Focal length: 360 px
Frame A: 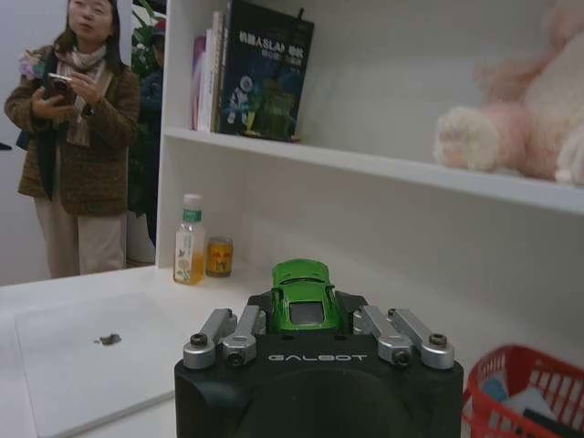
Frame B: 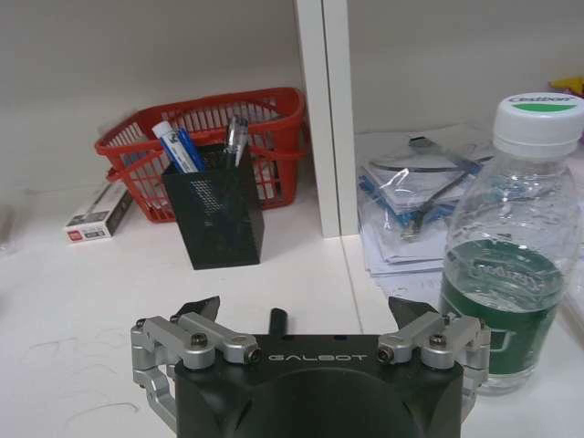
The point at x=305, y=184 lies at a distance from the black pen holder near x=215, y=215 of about 19.0 centimeters.
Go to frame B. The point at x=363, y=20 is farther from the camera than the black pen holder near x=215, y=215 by 15.0 centimeters.
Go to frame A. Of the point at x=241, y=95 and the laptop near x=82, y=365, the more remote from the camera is the point at x=241, y=95.
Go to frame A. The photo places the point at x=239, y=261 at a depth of 100.2 centimeters.
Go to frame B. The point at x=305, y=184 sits 49.8 centimeters from the camera.
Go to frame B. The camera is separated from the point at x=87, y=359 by 29.5 centimeters.
